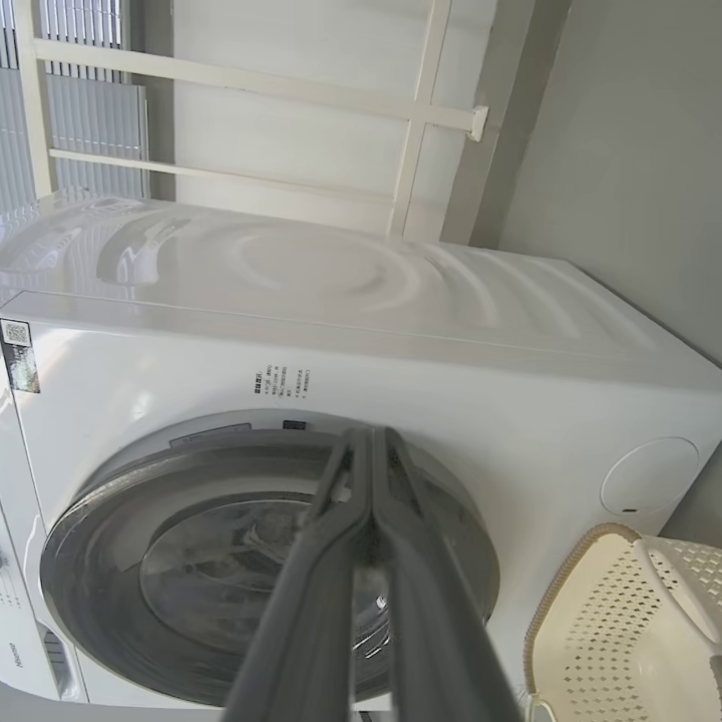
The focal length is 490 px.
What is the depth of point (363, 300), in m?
0.49
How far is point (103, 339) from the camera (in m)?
0.38
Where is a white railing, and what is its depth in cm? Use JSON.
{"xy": [37, 48], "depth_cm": 82.9}
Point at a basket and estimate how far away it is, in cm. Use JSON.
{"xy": [670, 640], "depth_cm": 54.8}
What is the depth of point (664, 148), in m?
0.62
